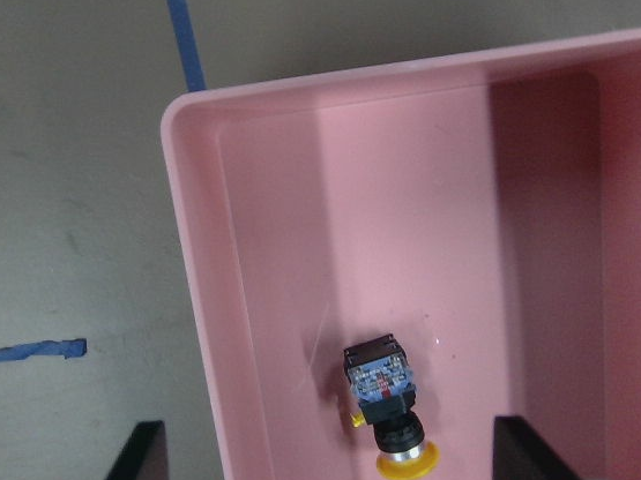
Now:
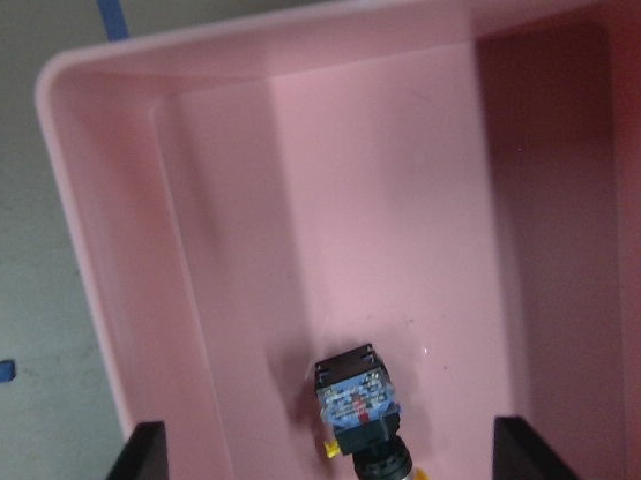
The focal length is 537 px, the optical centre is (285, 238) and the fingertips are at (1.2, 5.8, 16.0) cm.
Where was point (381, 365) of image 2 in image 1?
[402, 350]
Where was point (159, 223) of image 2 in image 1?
[220, 226]
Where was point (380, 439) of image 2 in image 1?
[399, 411]
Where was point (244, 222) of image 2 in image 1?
[289, 227]
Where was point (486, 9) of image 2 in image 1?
[501, 65]
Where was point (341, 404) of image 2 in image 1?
[367, 381]
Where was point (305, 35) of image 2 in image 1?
[357, 82]
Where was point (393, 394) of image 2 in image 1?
[411, 374]
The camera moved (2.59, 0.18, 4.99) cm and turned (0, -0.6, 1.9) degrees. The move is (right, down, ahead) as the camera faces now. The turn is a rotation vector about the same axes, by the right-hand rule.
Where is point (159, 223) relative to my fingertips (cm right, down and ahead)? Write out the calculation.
Match in image 1: (220, 226)
Lens distortion: small
Corrected for the turn = (220, 226) rotated by (0, 0.6, -1.9) degrees = (225, 228)
Disparity in x = 225 - 159 = 66 px
Pixels from centre = 225 - 285 = -60 px
Depth = (focal length * move right - pixels from centre * move ahead) / disparity = (537 * 2.59 - (-60) * 4.99) / 66 = (1390.83 - (-299.4)) / 66 = 1690.23 / 66 = 25.6 cm
Right of the camera = (x - centre x) * depth / focal length = (159 - 285) * 25.6 / 537 = -6.0 cm
Down from the camera = (y - centre y) * depth / focal length = (223 - 238) * 25.6 / 537 = -0.7 cm
From the fingertips = (right, down, depth) - fingertips = (-6.0, -0.7, 25.6) - (1.2, 5.8, 16.0) = (-7.2, -6.5, 9.6) cm
Would the fingertips close on that exact spot? no
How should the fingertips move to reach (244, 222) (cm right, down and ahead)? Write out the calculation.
Match in image 1: (289, 227)
Lens distortion: small
Corrected for the turn = (289, 227) rotated by (0, 0.6, -1.9) degrees = (294, 227)
Disparity in x = 294 - 244 = 50 px
Pixels from centre = 294 - 285 = 9 px
Depth = (focal length * move right - pixels from centre * move ahead) / disparity = (537 * 2.59 - 9 * 4.99) / 50 = (1390.83 - 44.91) / 50 = 1345.92 / 50 = 26.9 cm
Right of the camera = (x - centre x) * depth / focal length = (244 - 285) * 26.9 / 537 = -2.1 cm
Down from the camera = (y - centre y) * depth / focal length = (222 - 238) * 26.9 / 537 = -0.8 cm
From the fingertips = (right, down, depth) - fingertips = (-2.1, -0.8, 26.9) - (1.2, 5.8, 16.0) = (-3.3, -6.6, 10.9) cm
Would the fingertips close on that exact spot? no
